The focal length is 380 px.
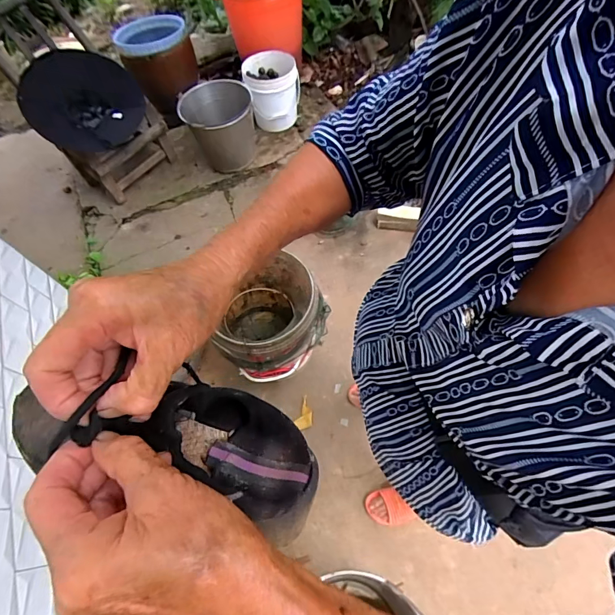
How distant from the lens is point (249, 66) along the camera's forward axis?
1.734 m

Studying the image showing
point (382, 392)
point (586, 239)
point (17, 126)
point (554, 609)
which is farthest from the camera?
point (17, 126)

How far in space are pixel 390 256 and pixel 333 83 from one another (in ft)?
4.124

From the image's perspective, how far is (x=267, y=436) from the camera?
28.0 centimetres

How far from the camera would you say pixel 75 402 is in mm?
190

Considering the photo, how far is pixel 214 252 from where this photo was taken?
0.238 m

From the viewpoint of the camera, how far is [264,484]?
0.261 m

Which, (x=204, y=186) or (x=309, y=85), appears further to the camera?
(x=309, y=85)

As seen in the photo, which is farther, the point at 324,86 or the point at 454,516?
the point at 324,86

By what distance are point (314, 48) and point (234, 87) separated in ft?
2.322

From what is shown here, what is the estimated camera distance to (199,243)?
1.585m

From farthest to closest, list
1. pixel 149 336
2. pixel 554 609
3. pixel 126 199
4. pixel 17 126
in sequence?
pixel 17 126, pixel 126 199, pixel 554 609, pixel 149 336

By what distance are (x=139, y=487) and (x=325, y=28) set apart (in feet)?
8.063

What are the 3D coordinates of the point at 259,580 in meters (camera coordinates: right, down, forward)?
(-0.020, 0.117, 0.162)

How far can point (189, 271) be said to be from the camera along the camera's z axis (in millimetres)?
219

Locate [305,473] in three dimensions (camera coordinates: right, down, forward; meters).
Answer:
(-0.001, 0.115, 0.264)

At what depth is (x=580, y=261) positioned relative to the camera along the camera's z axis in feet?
0.542

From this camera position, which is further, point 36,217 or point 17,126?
point 17,126

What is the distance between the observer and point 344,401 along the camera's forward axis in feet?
3.921

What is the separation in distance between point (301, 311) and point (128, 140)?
3.577 ft

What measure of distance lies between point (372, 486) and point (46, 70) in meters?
1.852

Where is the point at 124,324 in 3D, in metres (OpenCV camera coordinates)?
(-0.091, 0.009, 0.188)

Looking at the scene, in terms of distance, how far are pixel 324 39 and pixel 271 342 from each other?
1.915 m
